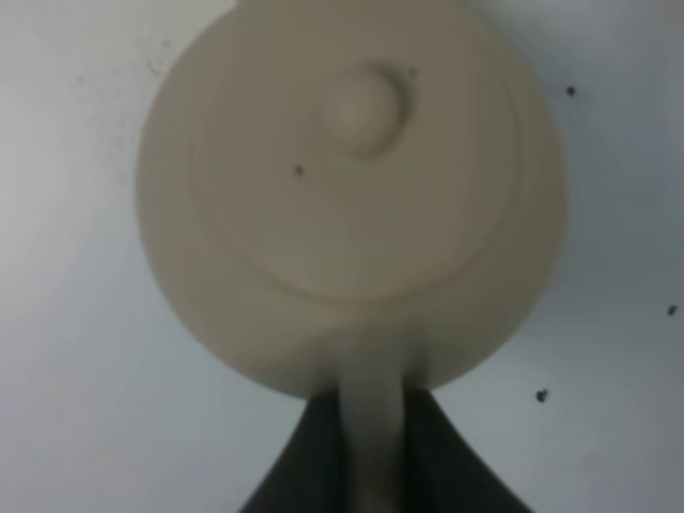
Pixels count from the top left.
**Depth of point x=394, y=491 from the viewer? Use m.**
0.105 m.

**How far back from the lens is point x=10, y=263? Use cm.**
22.7 cm.

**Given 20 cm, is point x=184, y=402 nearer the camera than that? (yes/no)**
No.

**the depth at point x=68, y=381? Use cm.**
23.8 cm.

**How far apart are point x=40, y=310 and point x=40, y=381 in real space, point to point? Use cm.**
2.7 cm.

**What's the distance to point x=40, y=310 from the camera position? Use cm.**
23.1 cm.

